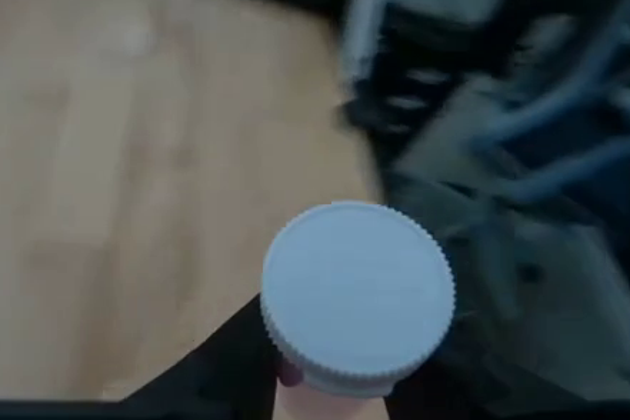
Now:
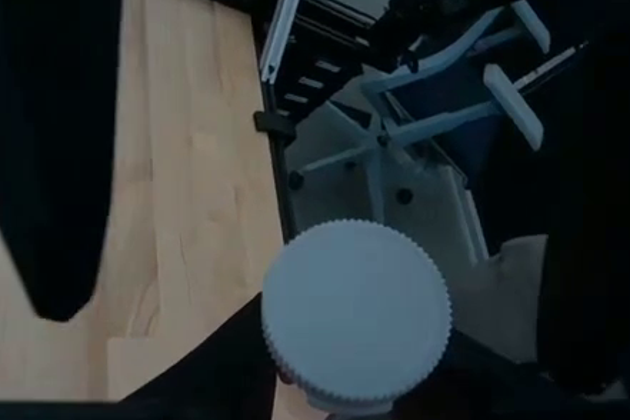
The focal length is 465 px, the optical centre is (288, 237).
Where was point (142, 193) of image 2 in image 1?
[182, 183]
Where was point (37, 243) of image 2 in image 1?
moved
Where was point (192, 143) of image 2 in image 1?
[255, 132]
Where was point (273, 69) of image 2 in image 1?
[357, 63]
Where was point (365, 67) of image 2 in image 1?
[471, 74]
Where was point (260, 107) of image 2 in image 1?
[345, 102]
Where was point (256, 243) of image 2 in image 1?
hidden
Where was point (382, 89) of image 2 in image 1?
[486, 145]
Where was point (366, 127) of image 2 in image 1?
[474, 199]
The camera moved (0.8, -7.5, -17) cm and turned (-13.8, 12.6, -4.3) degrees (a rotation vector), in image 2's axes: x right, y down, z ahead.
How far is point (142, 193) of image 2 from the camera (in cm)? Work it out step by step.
Same point in image 1: (182, 183)
Lens distortion: small
Corrected for the turn = (182, 183) rotated by (13.8, -12.6, 4.3) degrees = (65, 40)
Shift in y = 40 − 193 = -153 px
Pixels from centre = 40 − 237 = -197 px
Depth = (focal length × move down − pixels from centre × move ahead) ÷ shift = (465 × (-7.5) − (-197) × (-17)) ÷ (-153) = (-3487.5 − 3349) ÷ (-153) = -6836.5 ÷ (-153) = 44.7 cm
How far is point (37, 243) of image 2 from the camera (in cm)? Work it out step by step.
Same point in image 1: it moved, so can't triangulate
Depth by eye ≈ 6.0 cm
